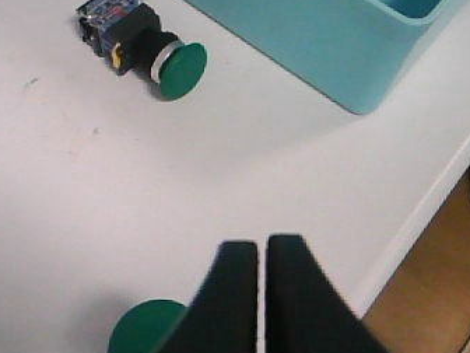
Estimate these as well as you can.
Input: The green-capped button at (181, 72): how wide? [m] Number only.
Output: 0.036
